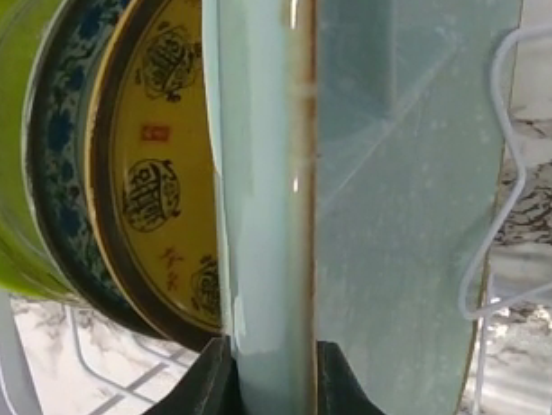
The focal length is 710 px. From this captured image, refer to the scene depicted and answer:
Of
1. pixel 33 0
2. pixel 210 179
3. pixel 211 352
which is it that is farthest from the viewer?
pixel 210 179

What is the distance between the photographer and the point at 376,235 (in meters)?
0.18

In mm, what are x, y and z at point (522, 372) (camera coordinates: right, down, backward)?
(106, 71, -294)

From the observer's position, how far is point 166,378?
0.44 metres

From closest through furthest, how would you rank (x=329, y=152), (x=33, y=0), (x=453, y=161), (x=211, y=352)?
(x=211, y=352) < (x=329, y=152) < (x=453, y=161) < (x=33, y=0)

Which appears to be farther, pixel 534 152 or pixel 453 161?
pixel 534 152

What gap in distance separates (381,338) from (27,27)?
13.7 centimetres

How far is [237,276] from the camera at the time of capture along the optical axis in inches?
4.30

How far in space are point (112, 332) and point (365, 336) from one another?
0.999 ft

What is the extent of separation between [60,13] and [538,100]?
0.557ft

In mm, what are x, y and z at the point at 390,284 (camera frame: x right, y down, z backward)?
(31, 21, -189)

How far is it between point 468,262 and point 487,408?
0.12 meters

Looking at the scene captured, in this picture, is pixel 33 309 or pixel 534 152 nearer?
pixel 534 152

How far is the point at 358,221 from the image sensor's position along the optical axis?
0.17 metres

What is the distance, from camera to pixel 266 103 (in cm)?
9.8

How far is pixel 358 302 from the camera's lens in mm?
179

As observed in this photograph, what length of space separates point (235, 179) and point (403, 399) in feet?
0.45

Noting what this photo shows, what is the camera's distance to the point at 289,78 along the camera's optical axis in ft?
0.31

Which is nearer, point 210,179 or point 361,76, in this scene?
point 361,76

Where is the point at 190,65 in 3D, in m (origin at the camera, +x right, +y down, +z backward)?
(-0.026, -0.043, -0.223)

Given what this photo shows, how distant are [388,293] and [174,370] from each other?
0.27m

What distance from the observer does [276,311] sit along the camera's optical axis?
4.12 inches

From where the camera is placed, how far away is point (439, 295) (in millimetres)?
212
